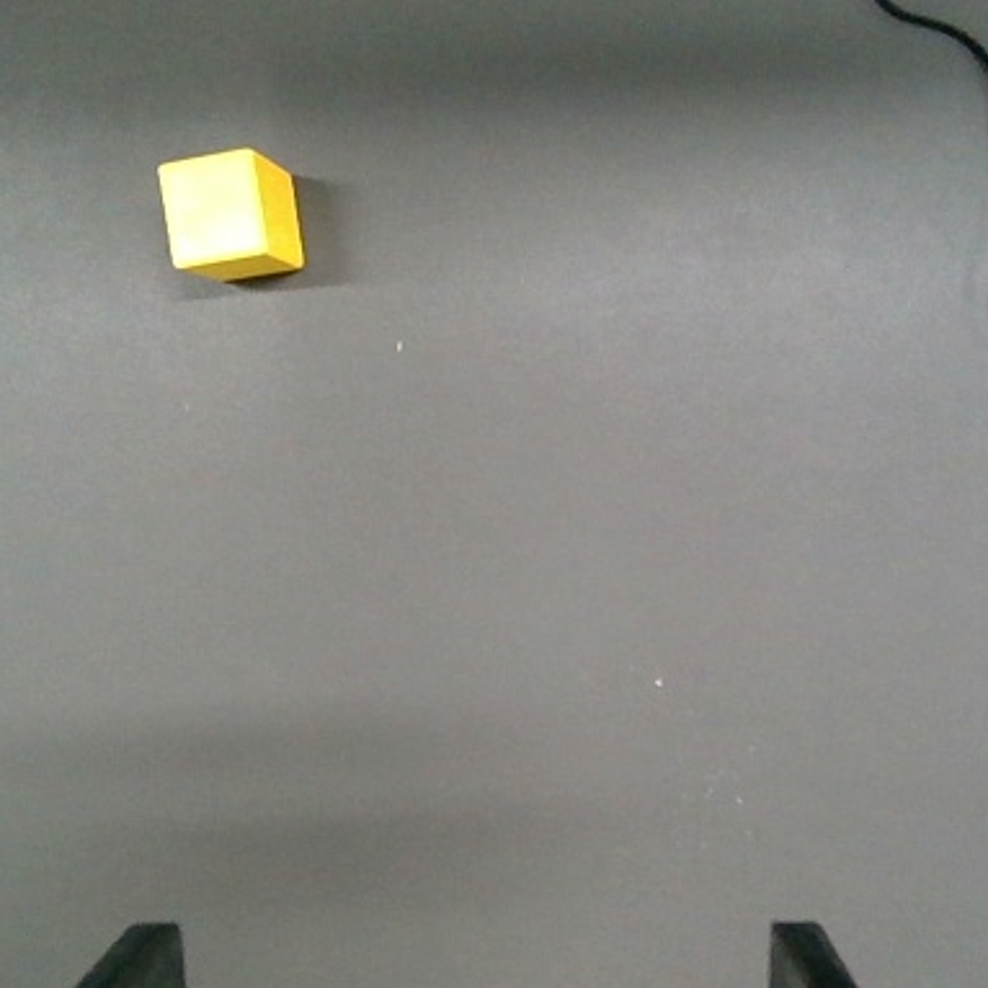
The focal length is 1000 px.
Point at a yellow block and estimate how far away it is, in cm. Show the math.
Pixel: (233, 207)
Endpoints: (169, 225), (294, 206)
Apparent span = √((294 − 169)² + (225 − 206)²) = 126 px
Physical span ≈ 6.4 cm
Distance = focal length × physical span ÷ apparent span = 1000 × 6.4 ÷ 126 = 50.8 cm
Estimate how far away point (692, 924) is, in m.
0.591
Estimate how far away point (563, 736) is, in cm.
57.2
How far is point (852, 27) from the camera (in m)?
0.504
